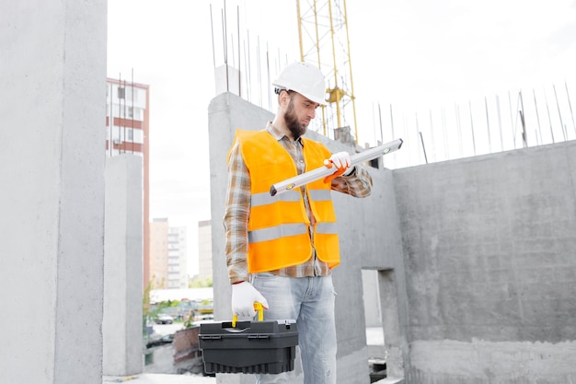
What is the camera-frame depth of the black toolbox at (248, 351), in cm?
154.5
